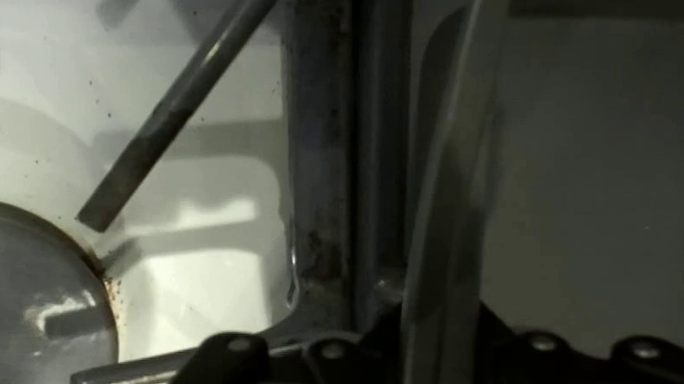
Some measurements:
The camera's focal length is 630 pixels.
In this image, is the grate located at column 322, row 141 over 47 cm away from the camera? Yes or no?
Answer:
no
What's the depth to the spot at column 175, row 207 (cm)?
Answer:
That's 20.9 cm.
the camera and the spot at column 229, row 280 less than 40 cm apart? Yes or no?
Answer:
yes
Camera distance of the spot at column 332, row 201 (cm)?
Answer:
That's 19.5 cm.
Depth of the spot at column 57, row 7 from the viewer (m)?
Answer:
Close to 0.181 m.
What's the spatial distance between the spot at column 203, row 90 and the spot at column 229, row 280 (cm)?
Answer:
I get 9.1 cm.
